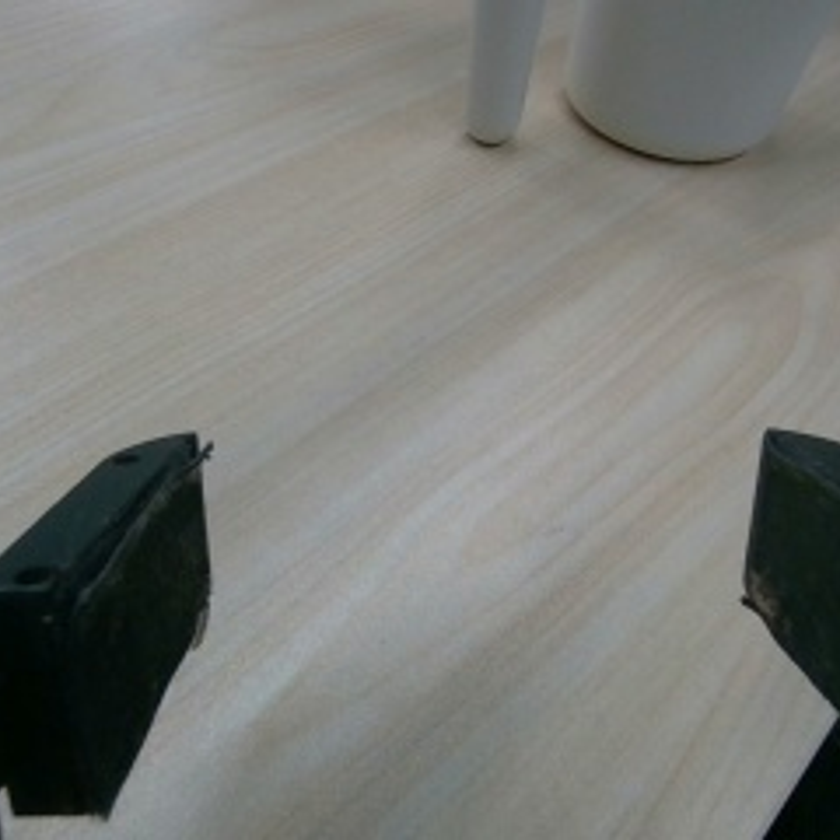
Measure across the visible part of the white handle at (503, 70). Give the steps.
Physical span ≈ 1.7 cm
Edge pixels: (474, 69), (530, 72)
Span in pixels = √((530 − 474)² + (72 − 69)²) = 56 px
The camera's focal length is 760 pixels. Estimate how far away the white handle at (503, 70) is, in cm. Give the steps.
Depth = focal length × physical span ÷ span in pixels = 760 × 1.7 ÷ 56 = 23.1 cm
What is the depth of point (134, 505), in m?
0.076
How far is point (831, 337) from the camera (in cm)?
19.3
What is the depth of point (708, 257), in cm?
20.9
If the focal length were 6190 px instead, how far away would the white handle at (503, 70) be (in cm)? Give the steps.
Depth = focal length × physical span ÷ span in pixels = 6190 × 1.7 ÷ 56 = 187.9 cm
